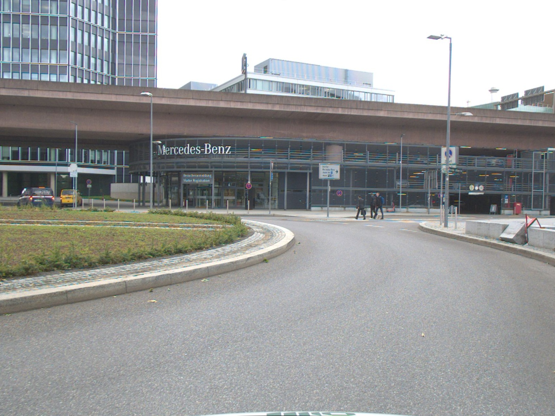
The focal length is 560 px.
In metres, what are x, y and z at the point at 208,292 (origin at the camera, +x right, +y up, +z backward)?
(-1.07, -1.24, -8.69)

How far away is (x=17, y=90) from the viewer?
54.6m

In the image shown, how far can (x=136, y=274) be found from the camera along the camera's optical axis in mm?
9354

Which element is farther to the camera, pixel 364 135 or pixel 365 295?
pixel 364 135

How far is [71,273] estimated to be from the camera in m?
8.94

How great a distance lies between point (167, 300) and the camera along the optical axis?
785 centimetres

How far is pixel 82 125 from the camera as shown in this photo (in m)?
59.8

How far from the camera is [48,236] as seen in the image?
12.7 m

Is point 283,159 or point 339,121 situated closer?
point 283,159

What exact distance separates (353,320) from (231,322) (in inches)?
61.2

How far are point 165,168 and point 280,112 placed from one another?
45.5 feet

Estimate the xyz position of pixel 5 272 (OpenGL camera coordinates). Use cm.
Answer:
(-390, -88, -806)

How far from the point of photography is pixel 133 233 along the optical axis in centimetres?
1512

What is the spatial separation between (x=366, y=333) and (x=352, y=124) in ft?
202

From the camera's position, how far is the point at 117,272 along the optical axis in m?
9.26

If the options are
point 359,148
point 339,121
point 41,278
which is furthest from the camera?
point 359,148

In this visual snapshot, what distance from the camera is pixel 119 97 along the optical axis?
56596 millimetres

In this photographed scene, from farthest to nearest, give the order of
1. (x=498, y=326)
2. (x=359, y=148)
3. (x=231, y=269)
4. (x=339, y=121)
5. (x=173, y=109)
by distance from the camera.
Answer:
1. (x=359, y=148)
2. (x=339, y=121)
3. (x=173, y=109)
4. (x=231, y=269)
5. (x=498, y=326)

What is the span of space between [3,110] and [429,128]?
4836 centimetres

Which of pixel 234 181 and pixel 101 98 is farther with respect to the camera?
pixel 234 181

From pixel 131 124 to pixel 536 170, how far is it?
155 ft

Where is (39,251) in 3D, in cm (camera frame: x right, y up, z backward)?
(-449, -77, -1061)

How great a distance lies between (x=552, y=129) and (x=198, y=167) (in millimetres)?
45725
